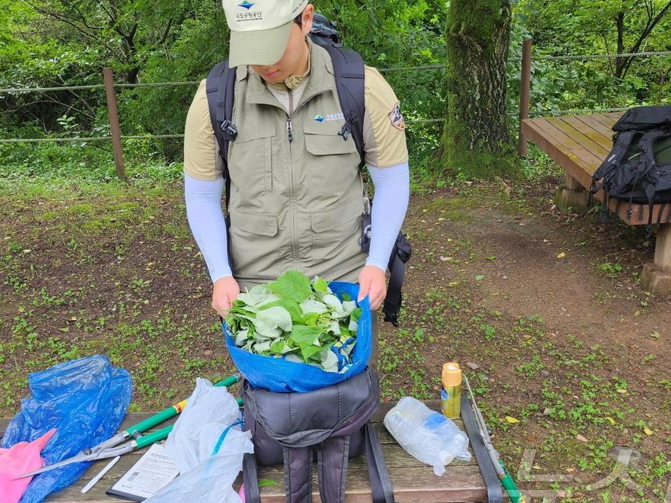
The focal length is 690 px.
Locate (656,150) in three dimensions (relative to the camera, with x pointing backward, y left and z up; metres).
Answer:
(-4.31, -1.92, 0.60)

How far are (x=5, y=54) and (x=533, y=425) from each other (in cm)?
1131

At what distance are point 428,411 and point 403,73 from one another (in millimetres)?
6378

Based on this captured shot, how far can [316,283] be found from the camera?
6.67 feet

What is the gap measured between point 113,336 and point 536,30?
10.5 metres

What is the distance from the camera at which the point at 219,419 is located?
235 cm

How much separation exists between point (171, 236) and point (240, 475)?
152 inches

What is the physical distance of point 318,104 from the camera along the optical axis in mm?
2044

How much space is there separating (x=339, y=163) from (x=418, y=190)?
191 inches

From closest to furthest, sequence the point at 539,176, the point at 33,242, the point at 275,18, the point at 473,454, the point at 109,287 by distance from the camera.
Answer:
1. the point at 275,18
2. the point at 473,454
3. the point at 109,287
4. the point at 33,242
5. the point at 539,176

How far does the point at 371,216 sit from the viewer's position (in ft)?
7.21

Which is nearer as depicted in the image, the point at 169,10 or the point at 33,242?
the point at 33,242

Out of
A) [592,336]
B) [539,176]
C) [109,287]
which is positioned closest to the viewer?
[592,336]

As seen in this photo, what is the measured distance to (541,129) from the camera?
20.0 ft

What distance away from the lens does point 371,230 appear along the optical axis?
85.7 inches

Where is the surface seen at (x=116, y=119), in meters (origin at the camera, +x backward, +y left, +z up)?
(-7.67, 2.48, 1.49)

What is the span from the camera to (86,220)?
246 inches

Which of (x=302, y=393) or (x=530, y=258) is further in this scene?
(x=530, y=258)

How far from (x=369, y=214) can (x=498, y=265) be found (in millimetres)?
3003

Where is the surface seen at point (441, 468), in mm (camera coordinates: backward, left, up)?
(-2213, -335, -690)

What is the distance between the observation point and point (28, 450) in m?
2.26

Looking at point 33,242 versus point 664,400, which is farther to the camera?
point 33,242

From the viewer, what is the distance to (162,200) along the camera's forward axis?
690 cm
